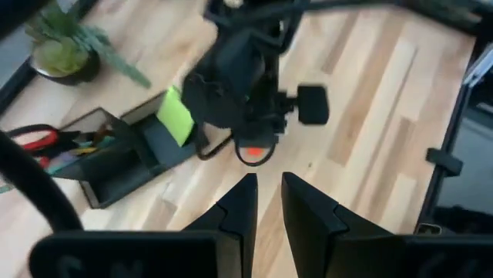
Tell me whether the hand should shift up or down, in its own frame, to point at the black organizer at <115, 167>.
You'd move down.
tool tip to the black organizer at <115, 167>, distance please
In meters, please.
That's about 0.367 m.
